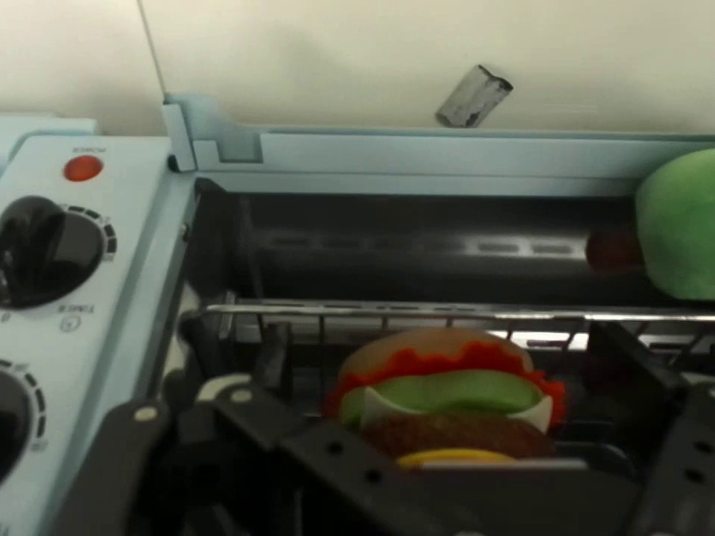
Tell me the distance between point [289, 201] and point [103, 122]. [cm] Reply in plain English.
I'd say 8.6 centimeters.
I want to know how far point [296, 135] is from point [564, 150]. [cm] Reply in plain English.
They're about 9.0 centimeters apart.
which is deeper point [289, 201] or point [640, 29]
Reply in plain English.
Point [289, 201] is farther.
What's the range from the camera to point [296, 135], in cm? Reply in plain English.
I'd estimate 18.2 centimeters.
